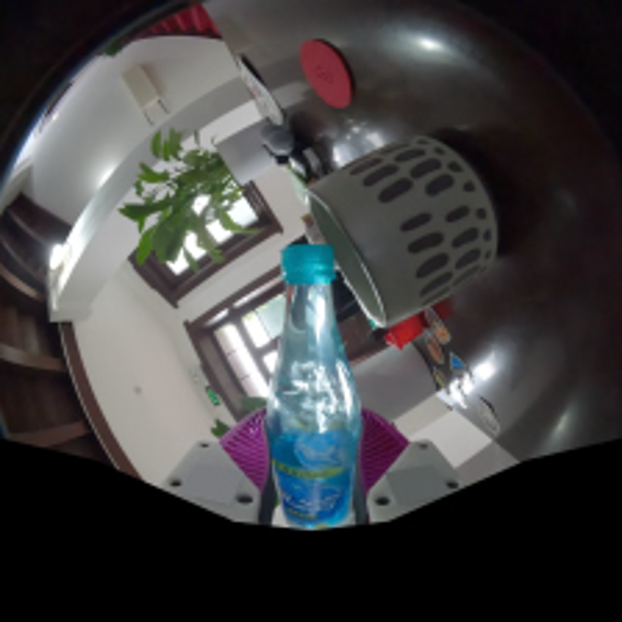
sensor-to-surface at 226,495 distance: 2.2 inches
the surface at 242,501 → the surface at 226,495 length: 0.3 inches
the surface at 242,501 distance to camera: 2.3 inches
